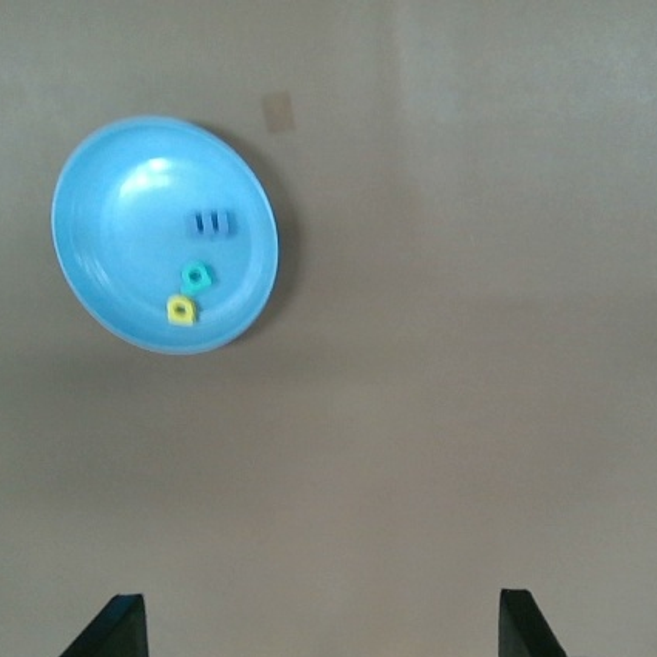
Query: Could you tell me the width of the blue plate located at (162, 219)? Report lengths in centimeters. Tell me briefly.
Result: Width-wise, the blue plate located at (162, 219) comes in at 19.4 centimeters.
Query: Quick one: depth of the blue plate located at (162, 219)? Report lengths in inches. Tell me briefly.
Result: The camera sees the blue plate located at (162, 219) at a depth of 20.6 inches.
